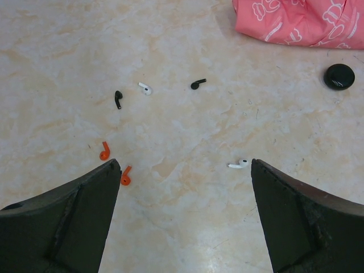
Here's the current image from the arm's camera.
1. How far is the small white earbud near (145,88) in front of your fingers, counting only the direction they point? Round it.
approx. 0.24 m
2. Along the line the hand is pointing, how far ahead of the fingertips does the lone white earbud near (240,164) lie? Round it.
approx. 0.12 m
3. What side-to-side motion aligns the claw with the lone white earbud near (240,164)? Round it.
0.09 m right
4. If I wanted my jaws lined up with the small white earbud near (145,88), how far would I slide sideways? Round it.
0.07 m left
